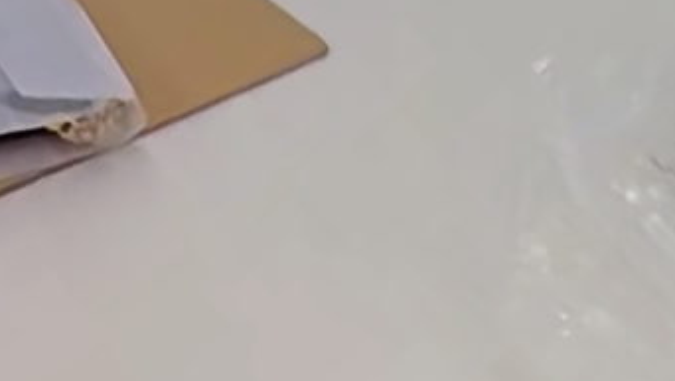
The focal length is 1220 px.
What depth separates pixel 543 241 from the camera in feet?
1.834

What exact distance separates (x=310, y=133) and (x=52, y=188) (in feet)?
0.416

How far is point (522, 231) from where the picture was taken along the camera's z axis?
22.18 inches

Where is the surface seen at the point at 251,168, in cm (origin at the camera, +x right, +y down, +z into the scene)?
(-4.1, -1.0, 58.2)

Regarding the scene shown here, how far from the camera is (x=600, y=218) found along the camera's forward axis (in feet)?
1.874

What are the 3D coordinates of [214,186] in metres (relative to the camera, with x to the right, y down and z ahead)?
(-0.059, -0.002, 0.577)

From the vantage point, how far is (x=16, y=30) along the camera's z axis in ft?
1.997

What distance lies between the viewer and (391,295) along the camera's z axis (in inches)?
21.57

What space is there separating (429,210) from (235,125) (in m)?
0.106

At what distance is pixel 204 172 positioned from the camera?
0.582 meters

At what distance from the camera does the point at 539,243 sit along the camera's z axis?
55.8 cm

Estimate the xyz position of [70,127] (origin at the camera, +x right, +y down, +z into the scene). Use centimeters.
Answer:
(-12.7, -3.0, 57.2)

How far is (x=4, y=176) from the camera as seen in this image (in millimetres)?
565

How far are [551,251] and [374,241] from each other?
3.17 inches

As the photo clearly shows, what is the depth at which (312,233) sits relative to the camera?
564mm

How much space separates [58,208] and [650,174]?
0.286m

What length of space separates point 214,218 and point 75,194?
0.222 ft

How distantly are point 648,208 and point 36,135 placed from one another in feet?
0.952
